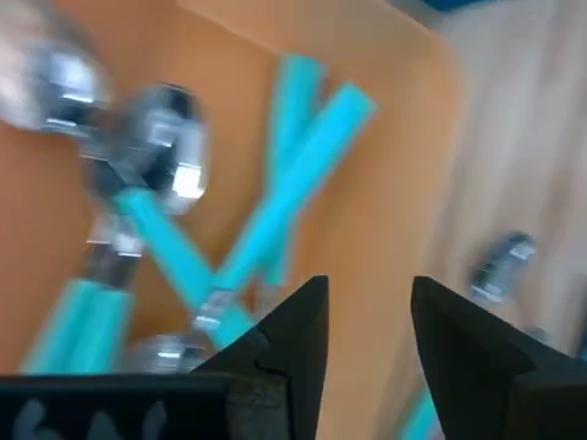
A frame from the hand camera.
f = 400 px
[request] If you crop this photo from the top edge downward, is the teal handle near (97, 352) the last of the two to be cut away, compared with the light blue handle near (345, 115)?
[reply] yes
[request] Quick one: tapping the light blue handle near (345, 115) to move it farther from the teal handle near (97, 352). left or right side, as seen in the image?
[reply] left
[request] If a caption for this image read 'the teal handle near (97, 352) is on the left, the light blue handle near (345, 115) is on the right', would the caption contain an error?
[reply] no
